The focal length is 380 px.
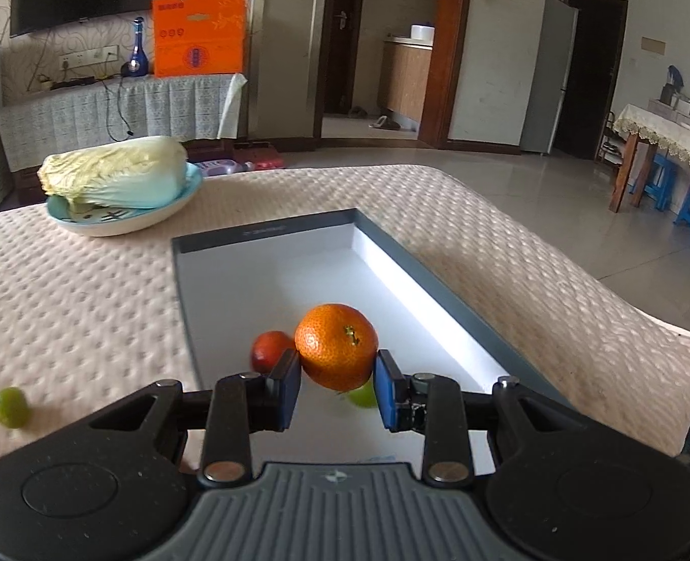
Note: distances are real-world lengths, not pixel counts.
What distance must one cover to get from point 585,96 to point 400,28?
206.8cm

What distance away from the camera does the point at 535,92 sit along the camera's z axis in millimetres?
2616

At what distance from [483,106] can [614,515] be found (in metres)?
2.996

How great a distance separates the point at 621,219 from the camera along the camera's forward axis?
82.46 inches

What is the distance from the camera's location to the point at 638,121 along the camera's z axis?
1673 mm

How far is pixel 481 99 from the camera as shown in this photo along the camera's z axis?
2.472 metres

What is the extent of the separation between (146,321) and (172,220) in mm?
167

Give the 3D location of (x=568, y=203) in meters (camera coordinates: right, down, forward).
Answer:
(1.480, -0.501, 2.161)

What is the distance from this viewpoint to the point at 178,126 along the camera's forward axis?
4.854 feet

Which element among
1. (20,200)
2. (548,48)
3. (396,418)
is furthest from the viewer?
(548,48)

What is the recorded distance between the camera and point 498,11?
6.721 feet

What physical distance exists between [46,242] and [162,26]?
1394mm

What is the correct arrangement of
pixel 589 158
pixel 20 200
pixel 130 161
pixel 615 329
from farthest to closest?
pixel 589 158
pixel 20 200
pixel 130 161
pixel 615 329

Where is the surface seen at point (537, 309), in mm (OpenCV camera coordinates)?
(180, 28, 323)

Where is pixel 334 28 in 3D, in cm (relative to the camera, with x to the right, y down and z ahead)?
(-8.1, -224.6, 285.7)

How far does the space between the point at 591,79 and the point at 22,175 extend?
15.623 ft

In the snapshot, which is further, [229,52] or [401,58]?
[401,58]

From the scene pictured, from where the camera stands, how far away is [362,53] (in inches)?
120.65

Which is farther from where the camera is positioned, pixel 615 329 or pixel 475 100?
pixel 475 100

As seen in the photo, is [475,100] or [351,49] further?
[351,49]

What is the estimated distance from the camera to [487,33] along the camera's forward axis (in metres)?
2.144

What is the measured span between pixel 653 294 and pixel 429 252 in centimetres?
173.0

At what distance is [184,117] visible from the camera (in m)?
1.461
